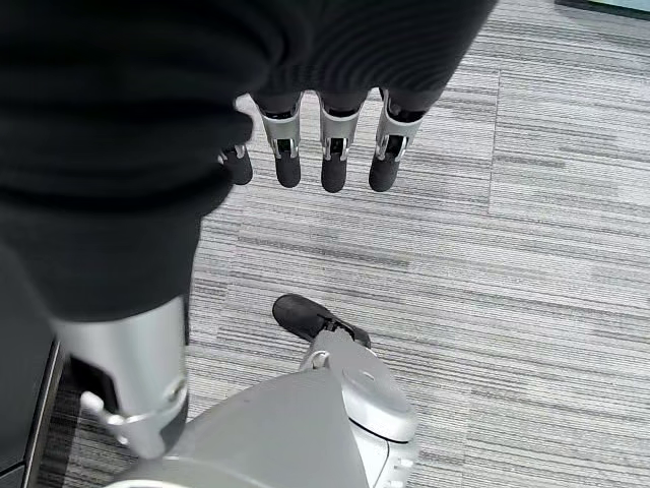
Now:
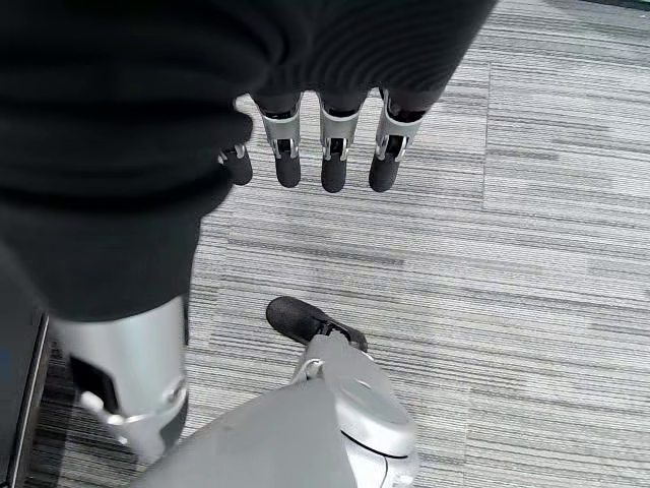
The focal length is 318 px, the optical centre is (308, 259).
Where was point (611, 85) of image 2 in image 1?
[620, 95]
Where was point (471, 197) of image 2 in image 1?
[477, 202]
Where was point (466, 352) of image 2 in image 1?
[468, 354]
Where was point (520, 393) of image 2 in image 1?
[520, 396]
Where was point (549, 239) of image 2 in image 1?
[554, 245]
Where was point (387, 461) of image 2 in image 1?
[389, 444]
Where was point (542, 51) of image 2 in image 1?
[552, 60]
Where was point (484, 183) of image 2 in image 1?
[490, 188]
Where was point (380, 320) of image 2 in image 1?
[384, 320]
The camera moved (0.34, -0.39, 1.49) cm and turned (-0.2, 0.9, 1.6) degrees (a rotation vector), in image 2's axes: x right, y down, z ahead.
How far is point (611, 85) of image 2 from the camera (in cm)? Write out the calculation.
Same point in image 1: (620, 95)
Lens distortion: small
With the camera's turn undone = (620, 95) rotated by (0.2, -0.9, -1.6) degrees = (606, 88)
Shift in x = 606 - 611 = -5 px, too small to triangulate
Depth: about 60.8 cm
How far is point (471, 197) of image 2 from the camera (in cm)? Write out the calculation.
Same point in image 1: (477, 202)
Lens distortion: small
With the camera's turn undone = (477, 202) rotated by (0.2, -0.9, -1.6) degrees = (469, 197)
Shift in x = 469 - 471 = -2 px, too small to triangulate
Depth: about 59.8 cm
